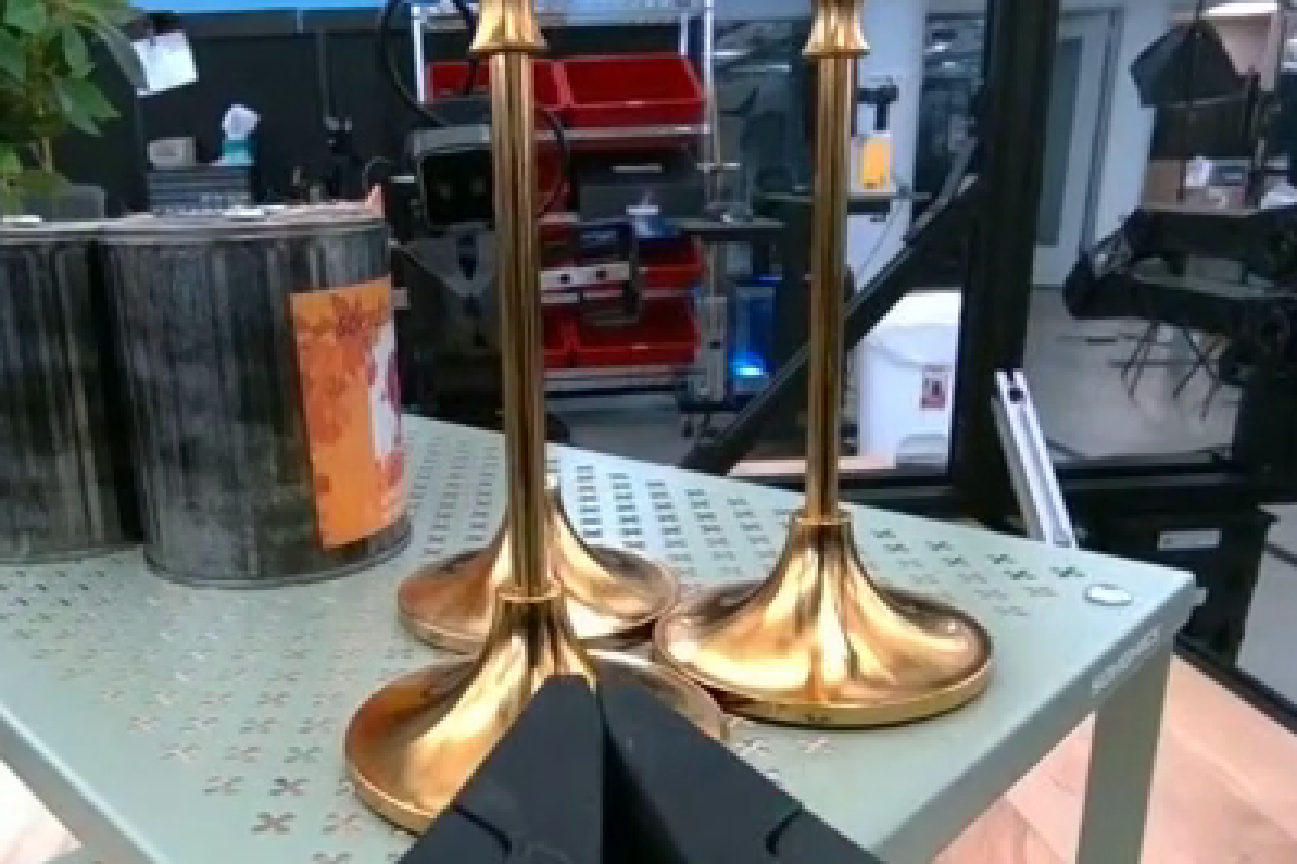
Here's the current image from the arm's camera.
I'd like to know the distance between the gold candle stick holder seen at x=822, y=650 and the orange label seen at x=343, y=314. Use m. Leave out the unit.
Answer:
0.143
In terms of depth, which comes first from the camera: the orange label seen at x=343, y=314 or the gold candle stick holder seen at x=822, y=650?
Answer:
gold candle stick holder
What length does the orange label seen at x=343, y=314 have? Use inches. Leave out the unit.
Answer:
2.5
